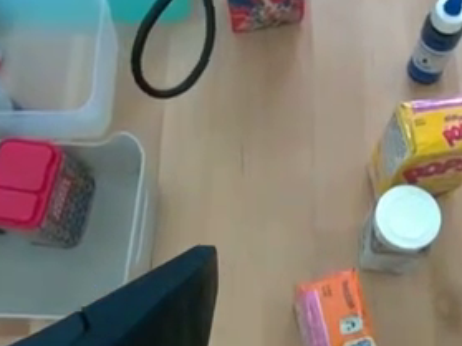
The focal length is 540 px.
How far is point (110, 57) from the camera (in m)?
0.488
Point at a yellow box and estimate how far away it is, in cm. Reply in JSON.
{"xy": [444, 136], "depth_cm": 36.3}
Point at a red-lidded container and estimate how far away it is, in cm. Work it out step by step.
Location: (35, 197)
Endpoints: (25, 231), (54, 145)
Size in pixels = √((54 - 25)² + (231 - 145)²) = 91 px
True size ≈ 6.5 cm
Distance = focal length · true size / size in pixels = 540 · 6.5 / 91 = 38.6 cm
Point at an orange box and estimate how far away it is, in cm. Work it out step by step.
Location: (330, 303)
Endpoints: (304, 342), (370, 325)
Size in pixels = √((370 - 304)² + (342 - 325)²) = 68 px
True size ≈ 4.2 cm
Distance = focal length · true size / size in pixels = 540 · 4.2 / 68 = 33.4 cm
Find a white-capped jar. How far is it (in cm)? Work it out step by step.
Location: (399, 230)
Endpoints: (369, 216), (428, 249)
Size in pixels = √((428 - 369)² + (249 - 216)²) = 68 px
True size ≈ 4.5 cm
Distance = focal length · true size / size in pixels = 540 · 4.5 / 68 = 35.7 cm
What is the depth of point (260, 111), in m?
0.502
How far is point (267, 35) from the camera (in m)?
0.529
